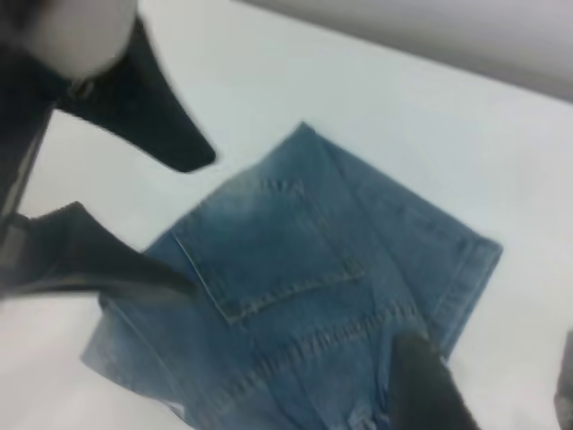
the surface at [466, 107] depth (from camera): 0.501 m
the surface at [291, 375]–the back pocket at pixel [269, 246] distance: 0.111 m
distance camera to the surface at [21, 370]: 0.484 m
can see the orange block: no
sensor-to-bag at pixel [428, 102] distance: not visible
